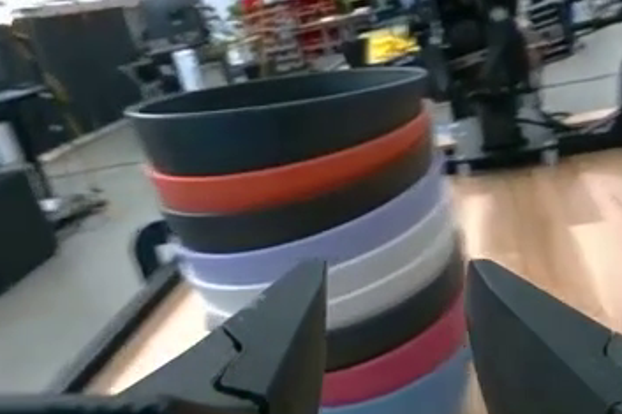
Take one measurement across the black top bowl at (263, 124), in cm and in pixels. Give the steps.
Actual size ~ 12.5 cm
Opposite edges: (141, 144), (419, 99)
Apparent size = sqrt((419 - 141)**2 + (144 - 99)**2) = 282 px
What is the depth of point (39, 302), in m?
3.098
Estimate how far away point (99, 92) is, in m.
5.192
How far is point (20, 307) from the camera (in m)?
3.076
